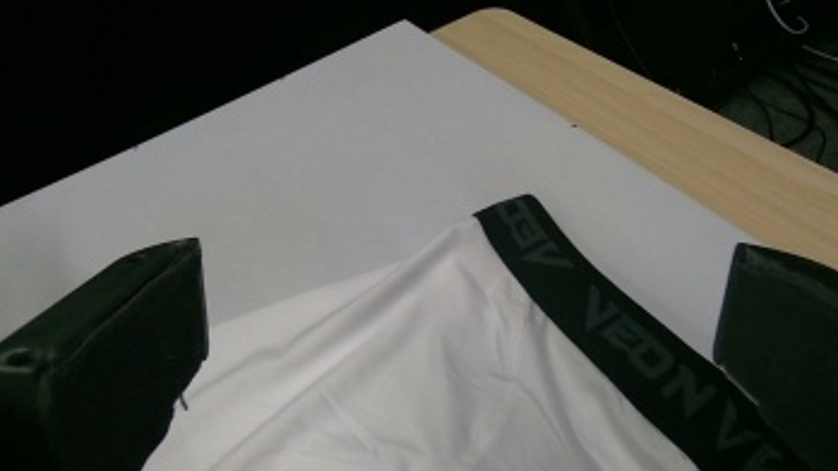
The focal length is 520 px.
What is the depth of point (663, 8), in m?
1.21
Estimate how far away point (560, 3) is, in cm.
129.2
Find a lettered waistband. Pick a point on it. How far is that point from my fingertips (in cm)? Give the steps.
Where the fingertips would meet: pixel (448, 246), depth ≈ 11.2 cm
Lettered waistband: pixel (620, 337), depth ≈ 22.9 cm
Ahead = object depth − fingertip depth = 22.9 − 11.2 = 11.7 cm
Right of the fingertips ≈ 8.5 cm
Down from the fingertips ≈ 4.7 cm
Distance = √(ahead² + right² + down²) = √(11.7² + 8.5² + 4.7²) = 15.2 cm
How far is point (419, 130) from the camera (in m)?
0.36
